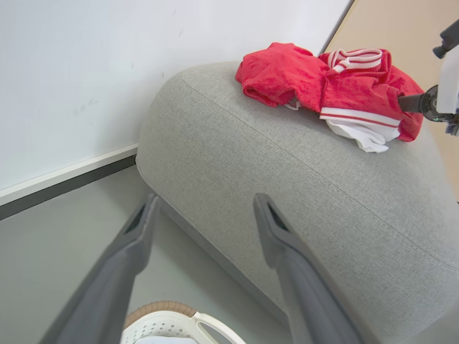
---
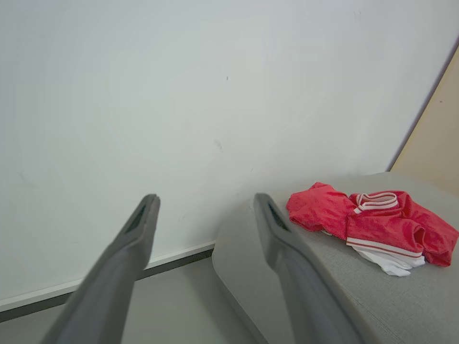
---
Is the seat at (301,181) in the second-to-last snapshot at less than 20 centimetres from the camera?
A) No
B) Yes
A

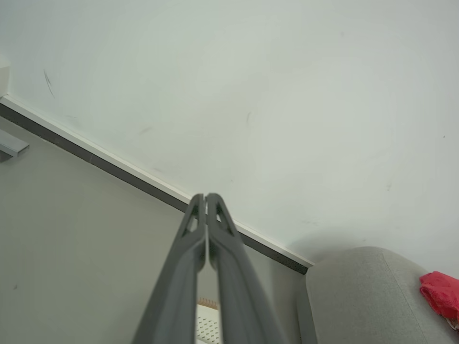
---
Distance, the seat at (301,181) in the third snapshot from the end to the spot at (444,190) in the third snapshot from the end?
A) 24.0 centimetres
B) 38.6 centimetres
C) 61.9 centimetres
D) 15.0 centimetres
A

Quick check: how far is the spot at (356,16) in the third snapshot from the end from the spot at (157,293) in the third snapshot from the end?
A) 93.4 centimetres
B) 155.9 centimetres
B

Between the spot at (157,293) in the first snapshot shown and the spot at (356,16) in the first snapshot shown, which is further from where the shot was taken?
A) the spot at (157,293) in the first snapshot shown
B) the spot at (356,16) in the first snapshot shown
B

